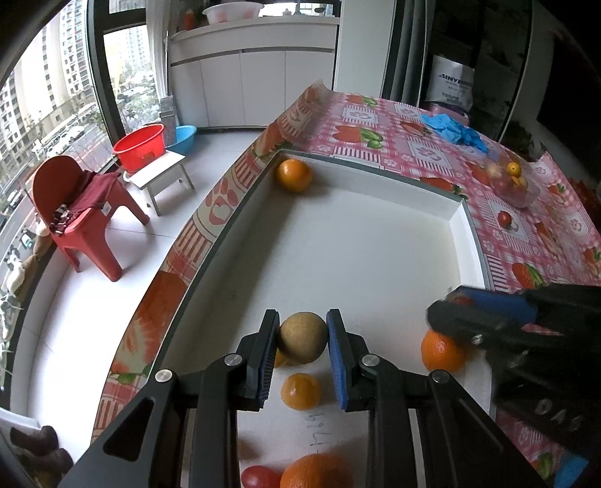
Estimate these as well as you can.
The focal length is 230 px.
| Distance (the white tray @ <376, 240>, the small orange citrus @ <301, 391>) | 0.14 metres. |
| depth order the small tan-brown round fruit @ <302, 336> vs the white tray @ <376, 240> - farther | The white tray. |
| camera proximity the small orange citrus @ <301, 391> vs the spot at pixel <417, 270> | The small orange citrus @ <301, 391>. |
